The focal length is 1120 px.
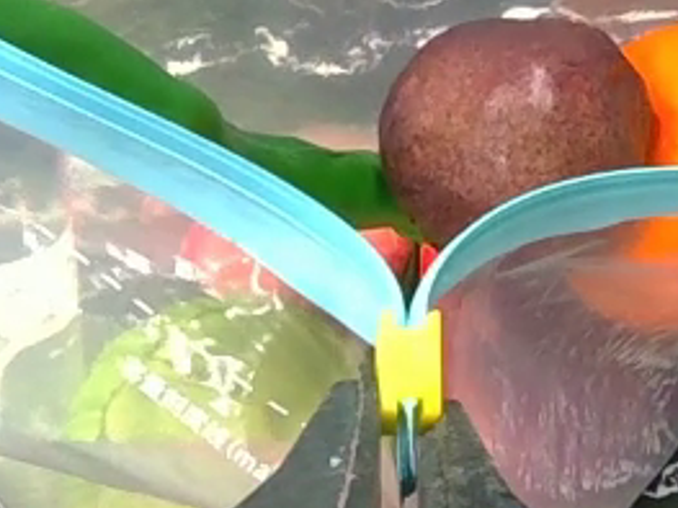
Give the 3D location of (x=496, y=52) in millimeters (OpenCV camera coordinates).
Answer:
(31, -39, 217)

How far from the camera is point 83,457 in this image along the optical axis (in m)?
0.182

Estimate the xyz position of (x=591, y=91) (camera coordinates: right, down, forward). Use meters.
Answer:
(0.048, -0.031, 0.211)

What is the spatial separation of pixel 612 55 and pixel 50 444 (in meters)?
0.128

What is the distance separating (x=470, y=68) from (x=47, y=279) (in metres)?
0.097

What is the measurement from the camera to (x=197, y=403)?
168 millimetres

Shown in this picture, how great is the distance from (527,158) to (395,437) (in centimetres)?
8.8

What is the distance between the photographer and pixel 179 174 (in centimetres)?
14.1

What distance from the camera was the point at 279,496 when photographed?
108mm

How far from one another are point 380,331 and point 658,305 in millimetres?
68

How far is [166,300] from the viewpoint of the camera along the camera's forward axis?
0.520 feet

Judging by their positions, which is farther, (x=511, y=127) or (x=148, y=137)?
(x=511, y=127)

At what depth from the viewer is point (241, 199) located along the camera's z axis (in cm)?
14.2

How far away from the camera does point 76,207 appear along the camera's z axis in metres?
0.150

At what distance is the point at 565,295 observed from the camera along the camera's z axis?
173mm

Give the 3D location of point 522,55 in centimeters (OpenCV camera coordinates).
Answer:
(3.6, -3.8, 21.5)

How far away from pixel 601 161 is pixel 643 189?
0.052 metres

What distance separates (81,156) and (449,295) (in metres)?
0.050

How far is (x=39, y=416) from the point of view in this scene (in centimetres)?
17.6

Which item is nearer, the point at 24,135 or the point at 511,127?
the point at 24,135
